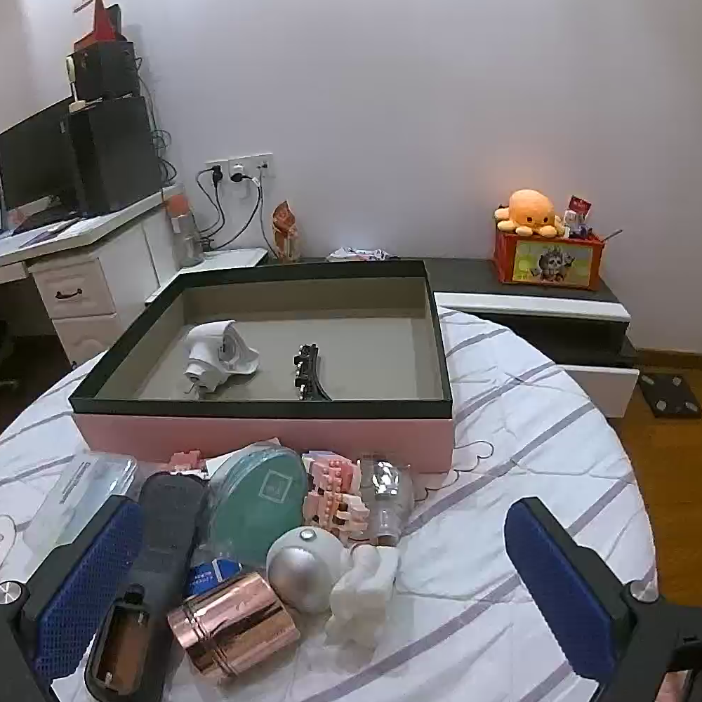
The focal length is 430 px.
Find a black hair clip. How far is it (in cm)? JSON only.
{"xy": [309, 372], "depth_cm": 36.0}
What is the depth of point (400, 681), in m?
0.167
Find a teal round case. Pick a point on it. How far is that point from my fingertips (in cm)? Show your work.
Where the fingertips would meet: at (324, 498), depth ≈ 12.9 cm
Teal round case: at (259, 502), depth ≈ 22.4 cm
Ahead = object depth - fingertip depth = 22.4 - 12.9 = 9.5 cm
Right of the fingertips ≈ -3.4 cm
Down from the fingertips ≈ 2.9 cm
Total distance = sqrt(ahead^2 + right^2 + down^2) = sqrt(9.5^2 + (-3.4)^2 + 2.9^2) = 10.5 cm
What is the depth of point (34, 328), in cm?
203.1
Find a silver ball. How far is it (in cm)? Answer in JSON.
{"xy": [304, 568], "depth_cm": 19.0}
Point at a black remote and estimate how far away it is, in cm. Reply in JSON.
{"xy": [147, 594], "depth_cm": 19.5}
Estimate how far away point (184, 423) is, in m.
0.282
